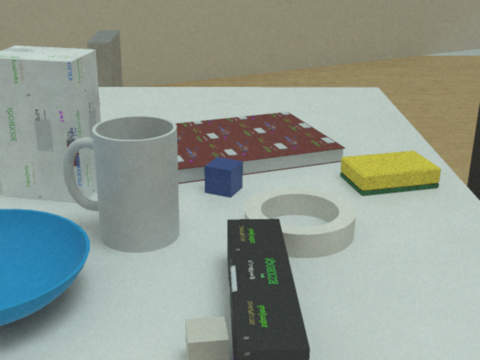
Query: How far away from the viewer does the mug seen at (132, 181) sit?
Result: Depth: 57.9 cm.
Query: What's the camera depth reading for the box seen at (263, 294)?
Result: About 46.8 cm.
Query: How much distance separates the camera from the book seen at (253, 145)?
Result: I'd say 83.1 cm.
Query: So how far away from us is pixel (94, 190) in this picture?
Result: Roughly 73.1 cm.
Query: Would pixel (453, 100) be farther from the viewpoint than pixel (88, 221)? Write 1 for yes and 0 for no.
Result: 1
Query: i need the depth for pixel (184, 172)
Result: The camera is 75.7 cm from pixel (184, 172).
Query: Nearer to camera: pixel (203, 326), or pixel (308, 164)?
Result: Pretty sure it's pixel (203, 326).
